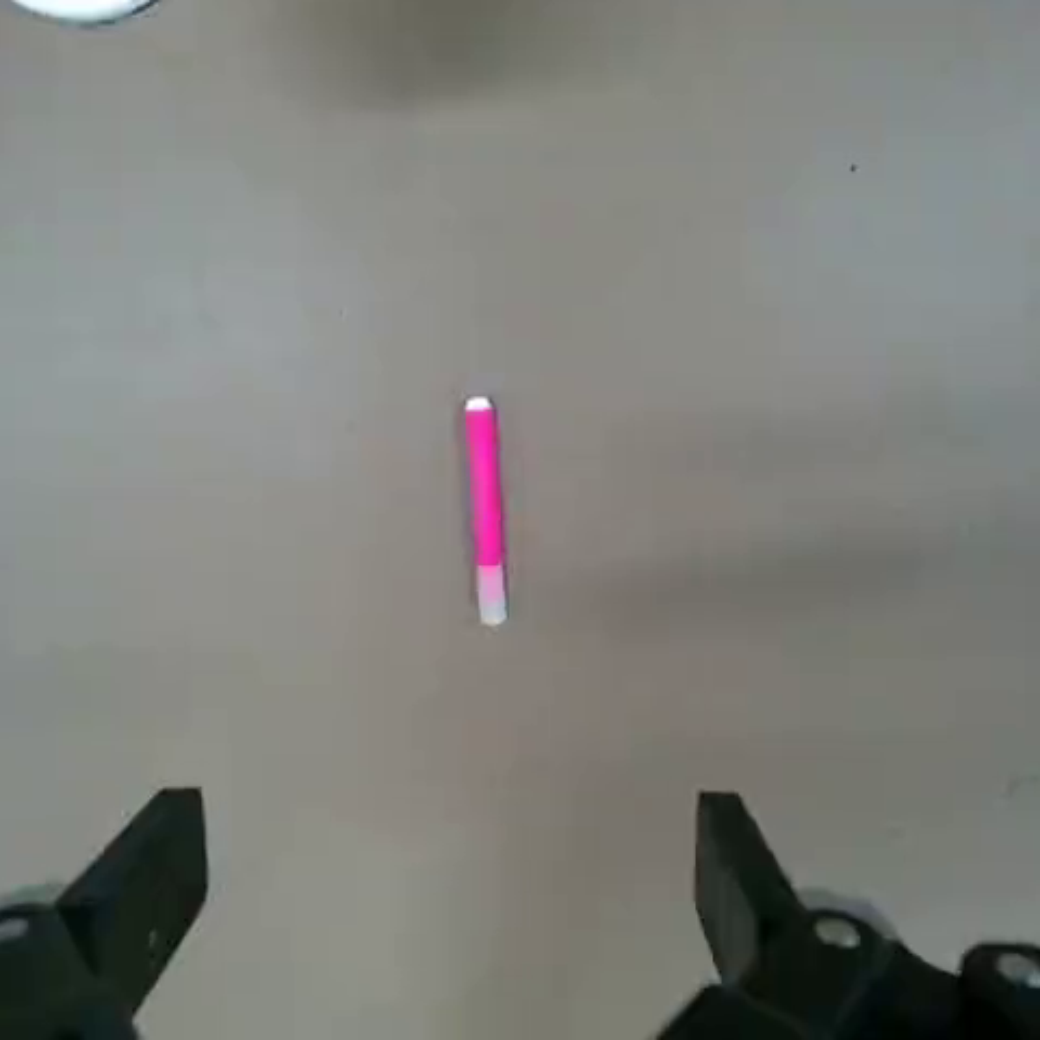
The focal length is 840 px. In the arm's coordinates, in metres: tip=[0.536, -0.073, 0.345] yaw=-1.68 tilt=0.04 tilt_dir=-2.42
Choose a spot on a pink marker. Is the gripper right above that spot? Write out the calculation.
Pink marker: at (484, 443)
Spot straight below the gripper: (478, 530)
Error right in the image ≈ 0.003 m
Error up in the image ≈ 0.051 m
Image right, in the arm's axes = (cos(yaw), sin(yaw)) = (cos(-1.68), sin(-1.68)) = (-0.109, -0.994)
Image up, in the arm's axes = (-sin(yaw), cos(yaw)) = (0.994, -0.109)
Move = error right × image right + error up × image up = 0.003 × (-0.109, -0.994) + 0.051 × (0.994, -0.109) = (0.050, -0.009) m
Target = tip + move = (0.536, -0.073) + (0.050, -0.009) = (0.586, -0.082) m
Distance to move = √(0.050² + (-0.009)²) = 0.051 m
Lined up (within 0.02 m)? 0.051 ≥ 0.02, so no
